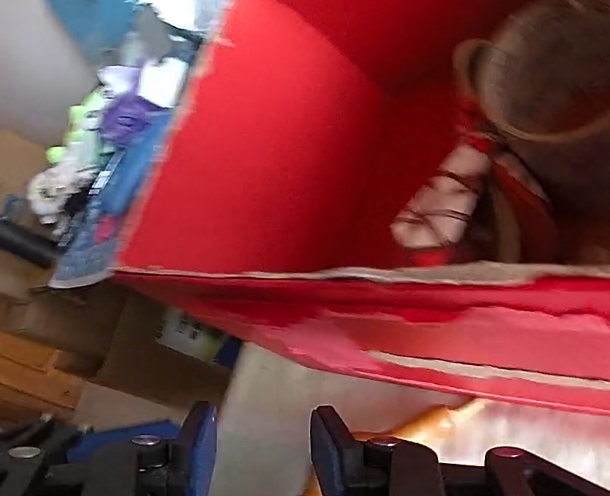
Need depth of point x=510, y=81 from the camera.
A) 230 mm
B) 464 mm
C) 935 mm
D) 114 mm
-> A
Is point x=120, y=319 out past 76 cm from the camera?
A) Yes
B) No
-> A
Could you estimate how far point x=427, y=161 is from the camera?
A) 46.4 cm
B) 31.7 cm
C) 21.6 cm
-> B
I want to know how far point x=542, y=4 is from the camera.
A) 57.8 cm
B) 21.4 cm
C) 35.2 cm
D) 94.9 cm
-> B
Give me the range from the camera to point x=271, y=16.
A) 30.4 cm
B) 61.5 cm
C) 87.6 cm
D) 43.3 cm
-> A
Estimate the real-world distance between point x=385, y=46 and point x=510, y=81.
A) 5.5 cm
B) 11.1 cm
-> B
